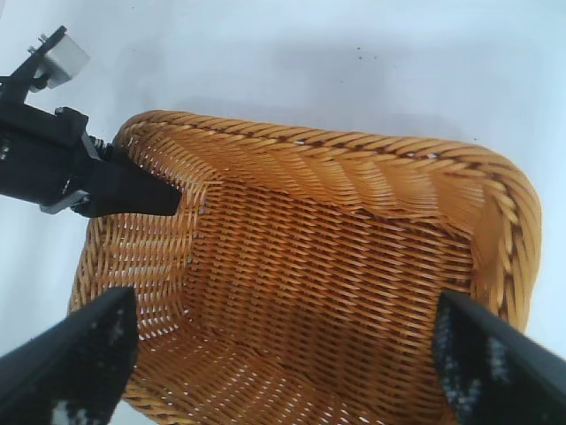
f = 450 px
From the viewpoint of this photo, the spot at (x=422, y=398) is 0.275 m away.
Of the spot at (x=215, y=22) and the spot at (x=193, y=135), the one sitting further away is the spot at (x=215, y=22).
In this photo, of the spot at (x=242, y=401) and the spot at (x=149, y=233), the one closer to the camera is the spot at (x=242, y=401).
